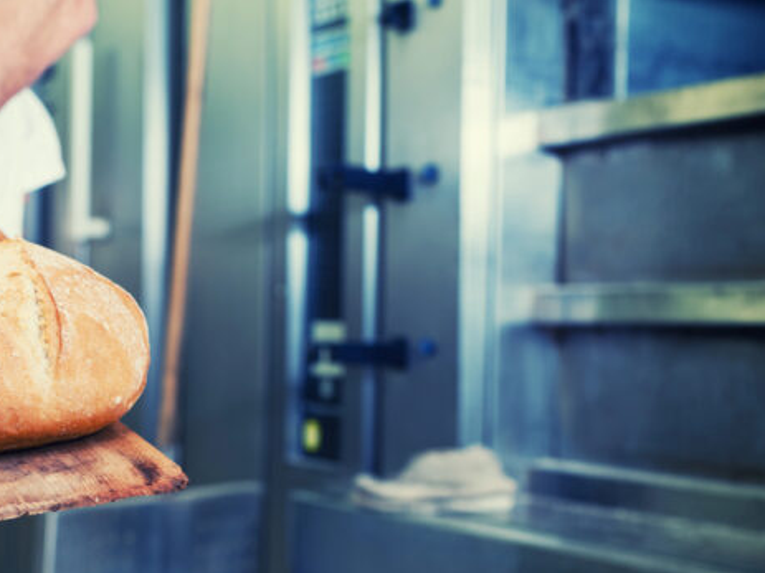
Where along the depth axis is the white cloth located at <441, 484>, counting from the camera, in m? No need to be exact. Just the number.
2.34
